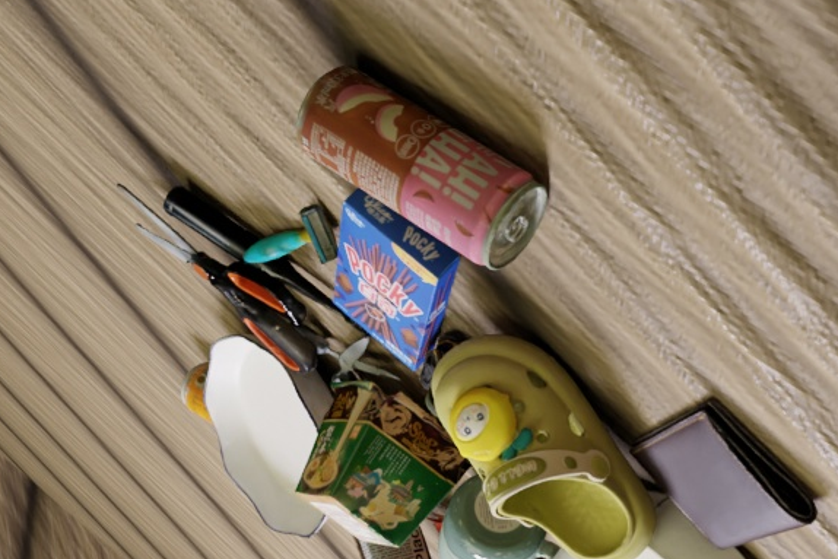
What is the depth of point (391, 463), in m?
1.081
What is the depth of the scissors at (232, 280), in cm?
112.5
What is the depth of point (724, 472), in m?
0.834
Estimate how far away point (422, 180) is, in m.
0.739
